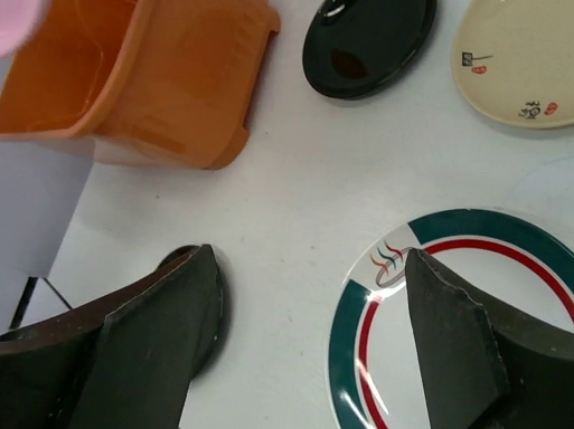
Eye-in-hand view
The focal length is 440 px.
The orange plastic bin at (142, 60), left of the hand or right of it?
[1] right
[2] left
2

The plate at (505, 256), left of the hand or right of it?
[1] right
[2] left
1

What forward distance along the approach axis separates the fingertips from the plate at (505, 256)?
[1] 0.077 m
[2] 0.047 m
1

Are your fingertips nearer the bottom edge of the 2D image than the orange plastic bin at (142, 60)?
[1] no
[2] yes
2

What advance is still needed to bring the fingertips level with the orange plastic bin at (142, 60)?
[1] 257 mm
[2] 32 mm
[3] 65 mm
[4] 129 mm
1

